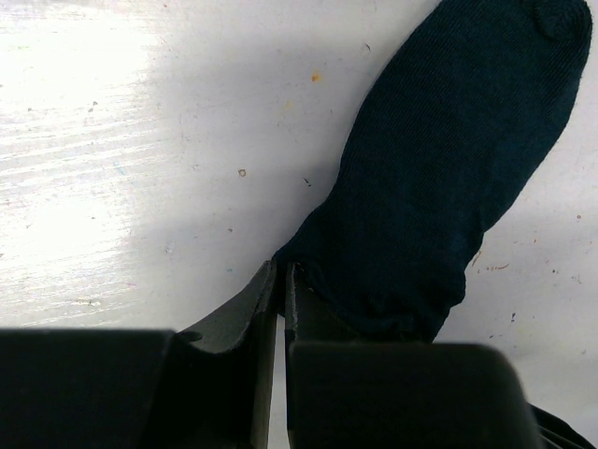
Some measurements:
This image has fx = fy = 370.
Question: Please report the distance between the lens and the surface at x=49, y=264.
Answer: about 12.9 centimetres

Question: Please report the distance between the lens and the surface at x=404, y=101.
Answer: about 13.5 centimetres

Question: Please report the distance between the lens and the surface at x=141, y=83.
Answer: about 11.7 centimetres

Question: Please report the distance between the lens and the surface at x=271, y=184.
Answer: about 14.0 centimetres

Question: Please report the distance between the lens and the surface at x=388, y=100.
Answer: about 13.5 centimetres

Question: Please report the distance between the lens and the surface at x=420, y=101.
Answer: about 13.6 centimetres

Question: Is the surface at x=260, y=287 more than 6 centimetres from where the picture was taken? Answer yes or no.
Answer: yes

